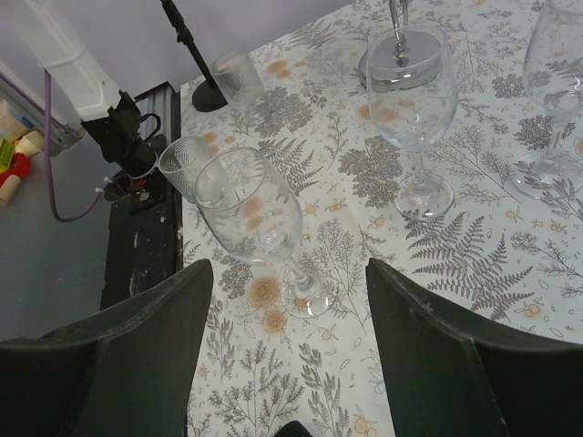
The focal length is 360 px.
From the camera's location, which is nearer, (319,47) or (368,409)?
(368,409)

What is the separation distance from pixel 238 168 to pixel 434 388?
9.05 inches

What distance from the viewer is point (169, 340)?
100 millimetres

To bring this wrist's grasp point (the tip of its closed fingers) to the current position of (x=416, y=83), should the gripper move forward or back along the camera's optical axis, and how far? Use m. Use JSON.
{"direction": "forward", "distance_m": 0.135}

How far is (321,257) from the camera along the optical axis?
0.434m

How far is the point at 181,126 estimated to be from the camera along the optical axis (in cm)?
72.9

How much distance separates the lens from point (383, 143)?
50.6 cm

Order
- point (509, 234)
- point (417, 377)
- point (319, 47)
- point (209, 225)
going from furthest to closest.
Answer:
point (319, 47) > point (509, 234) > point (209, 225) > point (417, 377)

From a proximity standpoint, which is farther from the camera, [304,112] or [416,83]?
[304,112]

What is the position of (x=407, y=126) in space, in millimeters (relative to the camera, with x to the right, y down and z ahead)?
(101, -84, 310)

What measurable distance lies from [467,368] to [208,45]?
90.8cm

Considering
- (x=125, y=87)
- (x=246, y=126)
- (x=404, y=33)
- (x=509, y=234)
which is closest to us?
(x=404, y=33)

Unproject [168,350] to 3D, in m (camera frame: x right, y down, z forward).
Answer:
(-0.034, 0.036, 0.099)

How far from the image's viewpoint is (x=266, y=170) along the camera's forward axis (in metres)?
0.262

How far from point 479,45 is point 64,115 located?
90.2 cm

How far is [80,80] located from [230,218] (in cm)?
40.2

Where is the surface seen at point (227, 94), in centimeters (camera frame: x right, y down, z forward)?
(-10.6, -21.1, 58.6)

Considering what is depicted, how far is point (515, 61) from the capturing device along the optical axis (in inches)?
20.07

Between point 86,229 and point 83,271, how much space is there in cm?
9.8

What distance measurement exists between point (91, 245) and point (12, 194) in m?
0.373

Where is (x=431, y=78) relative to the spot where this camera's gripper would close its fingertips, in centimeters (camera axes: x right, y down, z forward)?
(11.2, -13.3, 13.3)

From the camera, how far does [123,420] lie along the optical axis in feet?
0.243

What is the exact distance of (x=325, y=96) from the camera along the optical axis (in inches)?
24.27

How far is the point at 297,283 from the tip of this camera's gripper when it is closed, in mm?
255

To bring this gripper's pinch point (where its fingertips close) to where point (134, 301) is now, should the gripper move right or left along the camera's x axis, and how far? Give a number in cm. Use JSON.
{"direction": "left", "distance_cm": 4.2}

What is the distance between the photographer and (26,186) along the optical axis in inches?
32.40

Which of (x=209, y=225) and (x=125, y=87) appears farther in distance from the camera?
(x=125, y=87)
